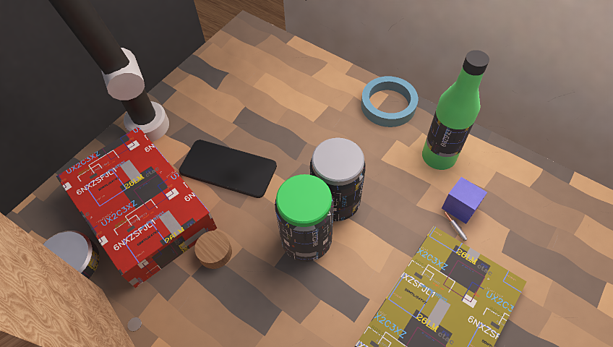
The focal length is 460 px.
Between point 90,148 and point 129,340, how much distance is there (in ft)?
1.204

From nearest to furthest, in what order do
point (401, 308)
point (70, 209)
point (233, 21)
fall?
point (401, 308), point (70, 209), point (233, 21)

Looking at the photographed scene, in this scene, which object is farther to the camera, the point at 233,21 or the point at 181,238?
the point at 233,21

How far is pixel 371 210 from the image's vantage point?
0.754 metres

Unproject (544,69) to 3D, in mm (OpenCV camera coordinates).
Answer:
(440, -193, 853)

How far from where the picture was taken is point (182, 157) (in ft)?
2.682

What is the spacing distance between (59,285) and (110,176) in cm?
26.1

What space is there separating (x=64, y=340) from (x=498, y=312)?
0.541 metres

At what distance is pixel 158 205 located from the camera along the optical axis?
2.302 ft

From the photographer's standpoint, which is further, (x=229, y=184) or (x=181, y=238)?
(x=229, y=184)

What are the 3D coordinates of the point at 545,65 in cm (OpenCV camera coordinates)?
(43.8, -19.8, 84.7)

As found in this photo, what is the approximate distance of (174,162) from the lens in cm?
81.3

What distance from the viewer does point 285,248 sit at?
70.0cm

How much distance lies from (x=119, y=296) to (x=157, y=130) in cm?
29.2

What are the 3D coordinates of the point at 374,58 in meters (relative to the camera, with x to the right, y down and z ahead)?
(0.162, -0.275, 1.109)

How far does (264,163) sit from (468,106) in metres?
0.344

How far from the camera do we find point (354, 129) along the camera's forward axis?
84.0cm

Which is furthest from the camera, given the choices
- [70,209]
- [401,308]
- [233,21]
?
[233,21]

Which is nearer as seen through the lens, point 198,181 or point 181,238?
point 181,238

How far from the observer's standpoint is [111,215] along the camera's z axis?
0.696 meters

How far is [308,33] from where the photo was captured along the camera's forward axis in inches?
46.79

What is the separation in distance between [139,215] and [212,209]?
0.386 ft

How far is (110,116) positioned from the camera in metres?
1.096
